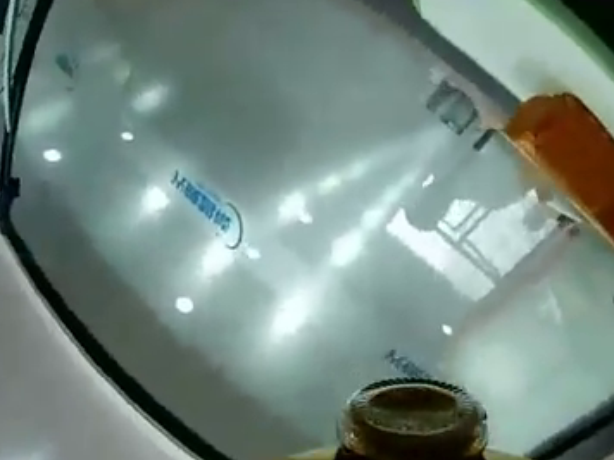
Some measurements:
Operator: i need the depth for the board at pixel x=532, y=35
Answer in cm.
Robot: It's roughly 9.5 centimeters from the lens.
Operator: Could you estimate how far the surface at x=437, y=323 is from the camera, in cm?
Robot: Looks like 70.0 centimeters.
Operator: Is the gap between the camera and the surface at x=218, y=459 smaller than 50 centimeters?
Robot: no
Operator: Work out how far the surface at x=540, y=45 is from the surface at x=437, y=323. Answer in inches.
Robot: Straight line: 26.9 inches.
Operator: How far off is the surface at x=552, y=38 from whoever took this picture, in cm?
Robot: Roughly 8.3 centimeters.
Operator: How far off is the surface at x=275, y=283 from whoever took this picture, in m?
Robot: 0.836 meters.
